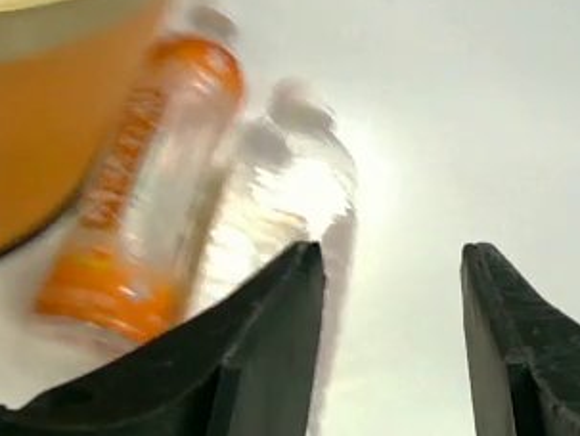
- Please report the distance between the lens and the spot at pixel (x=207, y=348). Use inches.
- Around 3.7 in.
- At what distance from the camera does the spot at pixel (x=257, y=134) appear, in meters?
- Roughly 0.443 m from the viewpoint.
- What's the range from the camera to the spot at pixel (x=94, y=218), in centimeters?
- It's roughly 38.2 cm from the lens.
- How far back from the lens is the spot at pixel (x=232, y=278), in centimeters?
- About 38.5 cm from the camera.
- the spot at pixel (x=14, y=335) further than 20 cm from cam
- yes
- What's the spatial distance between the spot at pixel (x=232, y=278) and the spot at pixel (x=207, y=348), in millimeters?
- Just about 292 mm.
